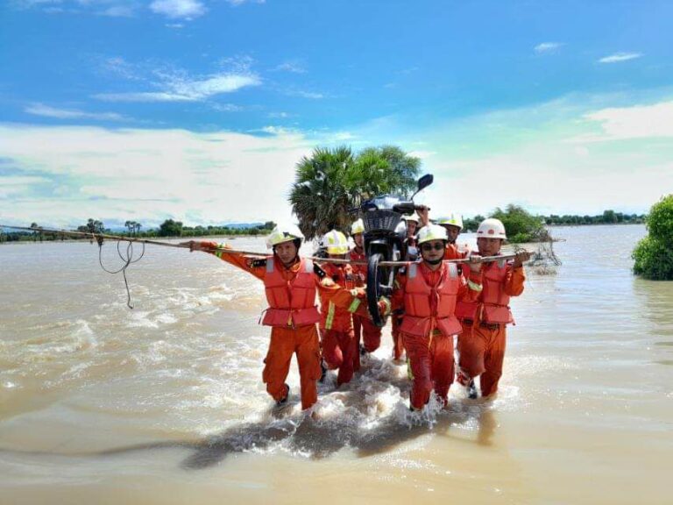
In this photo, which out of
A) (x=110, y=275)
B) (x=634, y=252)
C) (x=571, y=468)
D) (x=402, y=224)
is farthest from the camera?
(x=110, y=275)

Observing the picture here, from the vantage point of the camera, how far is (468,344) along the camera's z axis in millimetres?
5359

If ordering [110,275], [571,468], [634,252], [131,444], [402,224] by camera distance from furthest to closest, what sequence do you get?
[110,275] > [634,252] > [402,224] > [131,444] > [571,468]

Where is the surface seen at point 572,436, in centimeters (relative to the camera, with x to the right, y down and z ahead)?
(213, 165, 468)

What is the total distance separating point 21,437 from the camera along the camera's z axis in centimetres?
510

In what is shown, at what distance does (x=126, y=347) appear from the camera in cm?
905

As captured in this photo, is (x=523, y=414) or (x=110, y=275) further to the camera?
(x=110, y=275)

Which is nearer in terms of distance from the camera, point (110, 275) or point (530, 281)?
point (530, 281)

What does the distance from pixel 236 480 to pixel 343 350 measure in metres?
2.50

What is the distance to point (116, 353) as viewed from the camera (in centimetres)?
860

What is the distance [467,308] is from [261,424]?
7.93 ft

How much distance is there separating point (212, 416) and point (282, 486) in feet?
6.19

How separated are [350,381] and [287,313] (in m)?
1.92

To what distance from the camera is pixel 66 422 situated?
551 cm

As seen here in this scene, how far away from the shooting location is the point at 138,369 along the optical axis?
7.65 meters

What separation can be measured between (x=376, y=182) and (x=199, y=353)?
722cm

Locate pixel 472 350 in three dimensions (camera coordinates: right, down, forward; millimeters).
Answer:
(1395, 1000, 5320)

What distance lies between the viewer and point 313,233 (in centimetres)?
1446

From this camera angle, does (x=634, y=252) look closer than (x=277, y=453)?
No

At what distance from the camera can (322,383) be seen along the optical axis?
6.57 metres

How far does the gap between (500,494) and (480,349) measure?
1.79 metres

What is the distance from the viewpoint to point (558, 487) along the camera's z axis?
3.81 meters

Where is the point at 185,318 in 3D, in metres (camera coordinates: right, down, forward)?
(-3.46, 1.51, 11.89)
